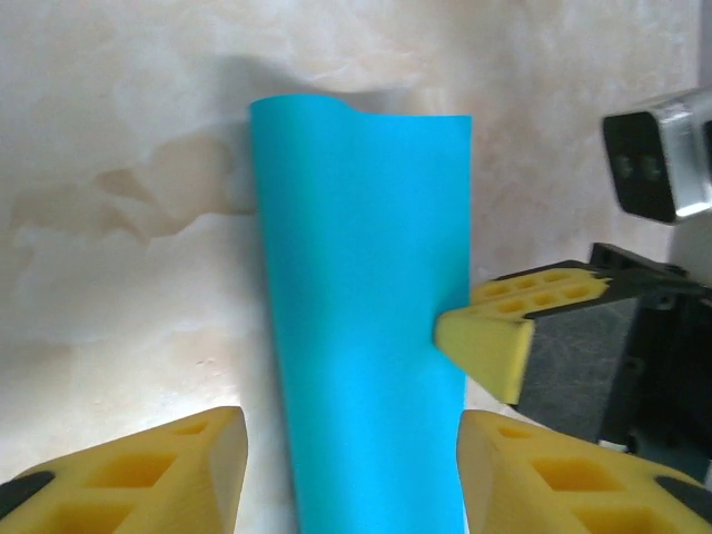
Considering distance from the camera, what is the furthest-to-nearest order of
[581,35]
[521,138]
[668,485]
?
[581,35] → [521,138] → [668,485]

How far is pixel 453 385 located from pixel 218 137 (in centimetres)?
13.2

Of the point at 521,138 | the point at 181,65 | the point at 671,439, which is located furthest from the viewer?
the point at 521,138

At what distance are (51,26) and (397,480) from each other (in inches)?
7.02

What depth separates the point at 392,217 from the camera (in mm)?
154

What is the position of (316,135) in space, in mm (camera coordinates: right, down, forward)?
(-10, -40, 131)

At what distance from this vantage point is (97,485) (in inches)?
2.56

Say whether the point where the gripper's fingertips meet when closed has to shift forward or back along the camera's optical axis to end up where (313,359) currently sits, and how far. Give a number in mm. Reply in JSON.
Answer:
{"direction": "forward", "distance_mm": 49}

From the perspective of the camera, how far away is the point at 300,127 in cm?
12.8

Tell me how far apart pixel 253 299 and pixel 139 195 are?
47mm

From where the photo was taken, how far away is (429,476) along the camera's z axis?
180 mm

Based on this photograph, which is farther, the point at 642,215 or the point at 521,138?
the point at 521,138

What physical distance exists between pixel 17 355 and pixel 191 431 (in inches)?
2.27

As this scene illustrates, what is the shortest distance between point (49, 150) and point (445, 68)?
0.538 feet

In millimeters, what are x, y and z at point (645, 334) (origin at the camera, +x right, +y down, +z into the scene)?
(104, 22, 152)

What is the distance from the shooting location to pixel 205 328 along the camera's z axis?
135 mm

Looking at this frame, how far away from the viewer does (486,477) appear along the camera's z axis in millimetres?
77

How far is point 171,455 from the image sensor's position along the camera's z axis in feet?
0.234

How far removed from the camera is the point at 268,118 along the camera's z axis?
128mm

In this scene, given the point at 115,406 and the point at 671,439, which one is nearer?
the point at 115,406

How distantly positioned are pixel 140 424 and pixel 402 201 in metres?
0.109

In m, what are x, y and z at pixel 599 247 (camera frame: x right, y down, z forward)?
(0.116, -0.011, 0.201)

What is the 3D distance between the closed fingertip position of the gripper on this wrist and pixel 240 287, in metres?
0.067

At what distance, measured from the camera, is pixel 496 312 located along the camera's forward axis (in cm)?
16.1

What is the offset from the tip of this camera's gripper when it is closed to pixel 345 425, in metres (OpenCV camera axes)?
(-0.002, 0.019, 0.056)

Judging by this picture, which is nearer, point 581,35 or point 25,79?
point 25,79

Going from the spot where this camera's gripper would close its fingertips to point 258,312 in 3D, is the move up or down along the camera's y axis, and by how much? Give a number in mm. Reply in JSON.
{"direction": "up", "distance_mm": 20}
